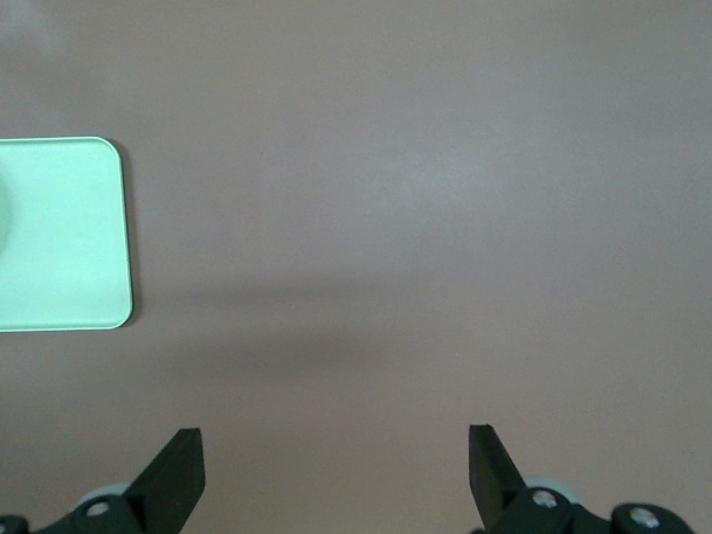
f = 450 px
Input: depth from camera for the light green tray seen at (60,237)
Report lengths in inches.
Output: That's 25.1 inches.
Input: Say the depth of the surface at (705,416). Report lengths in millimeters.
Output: It's 635 millimeters away.
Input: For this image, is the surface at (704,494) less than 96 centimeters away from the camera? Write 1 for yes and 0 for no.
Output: 1
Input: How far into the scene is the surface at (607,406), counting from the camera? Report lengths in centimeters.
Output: Its depth is about 63.9 centimeters.
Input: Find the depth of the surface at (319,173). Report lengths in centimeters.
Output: The surface at (319,173) sits about 61.9 centimeters away.
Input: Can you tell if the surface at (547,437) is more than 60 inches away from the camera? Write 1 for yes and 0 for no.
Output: 0
